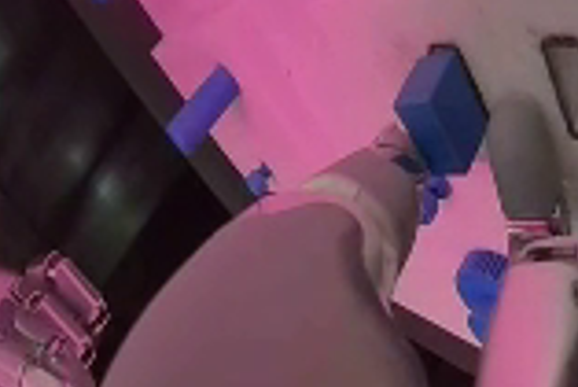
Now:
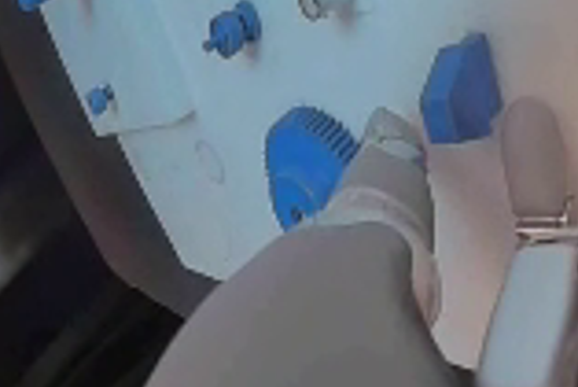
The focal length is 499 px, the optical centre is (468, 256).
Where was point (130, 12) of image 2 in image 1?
[296, 134]
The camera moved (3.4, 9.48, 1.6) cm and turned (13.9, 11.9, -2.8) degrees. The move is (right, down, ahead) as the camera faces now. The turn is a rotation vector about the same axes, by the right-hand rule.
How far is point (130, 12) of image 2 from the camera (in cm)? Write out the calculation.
Same point in image 1: (296, 134)
Lens distortion: too large to triangulate
Estimated depth ≈ 19.5 cm
